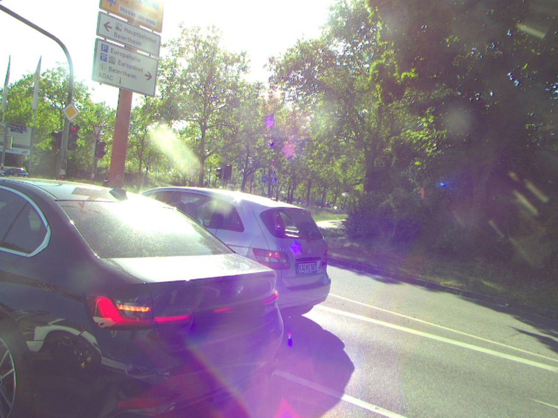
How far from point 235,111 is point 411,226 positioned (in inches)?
960

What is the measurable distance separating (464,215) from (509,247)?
306 cm

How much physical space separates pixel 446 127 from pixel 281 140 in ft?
62.3

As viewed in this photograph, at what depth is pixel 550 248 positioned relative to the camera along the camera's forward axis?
12037 millimetres

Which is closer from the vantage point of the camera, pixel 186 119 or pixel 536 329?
pixel 536 329

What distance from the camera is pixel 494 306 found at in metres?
9.91

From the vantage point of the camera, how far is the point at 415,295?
9.81m

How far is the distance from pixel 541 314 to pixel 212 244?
8.70 metres

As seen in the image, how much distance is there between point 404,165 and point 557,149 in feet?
16.4

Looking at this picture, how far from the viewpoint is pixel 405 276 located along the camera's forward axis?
12.0 metres

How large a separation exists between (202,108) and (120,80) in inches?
1003

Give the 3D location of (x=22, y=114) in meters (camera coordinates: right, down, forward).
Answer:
(-33.49, -11.90, 57.88)

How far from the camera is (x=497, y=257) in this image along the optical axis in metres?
13.2

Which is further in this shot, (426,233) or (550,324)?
(426,233)

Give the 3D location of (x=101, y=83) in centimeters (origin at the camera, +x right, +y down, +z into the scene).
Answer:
(-501, -340, 1252)

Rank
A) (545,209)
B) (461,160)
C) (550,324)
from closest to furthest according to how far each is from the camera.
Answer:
(550,324)
(461,160)
(545,209)

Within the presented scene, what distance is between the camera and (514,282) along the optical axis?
38.9 ft

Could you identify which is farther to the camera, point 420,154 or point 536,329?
point 420,154

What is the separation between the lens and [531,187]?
16416 millimetres

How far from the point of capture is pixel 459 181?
16.8 metres

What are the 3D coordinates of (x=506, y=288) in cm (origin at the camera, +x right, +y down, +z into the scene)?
(569, 191, 1126)

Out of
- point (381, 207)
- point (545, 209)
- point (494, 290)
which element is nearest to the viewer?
point (494, 290)

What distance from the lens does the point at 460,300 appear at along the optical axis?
396 inches
